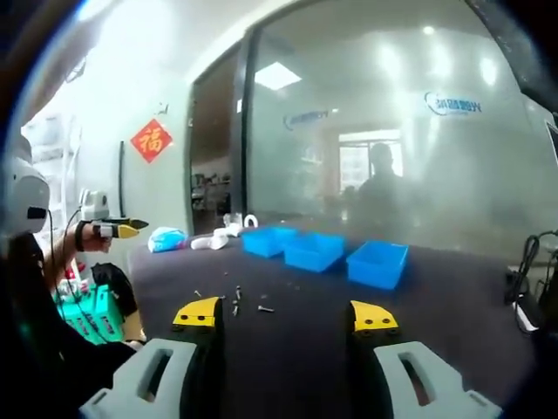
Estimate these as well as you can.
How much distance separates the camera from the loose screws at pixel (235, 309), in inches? 11
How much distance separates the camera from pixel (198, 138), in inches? 59
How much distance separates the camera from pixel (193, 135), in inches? 61
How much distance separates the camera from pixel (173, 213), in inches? 61
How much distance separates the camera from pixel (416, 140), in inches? 19
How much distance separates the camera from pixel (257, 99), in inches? 36
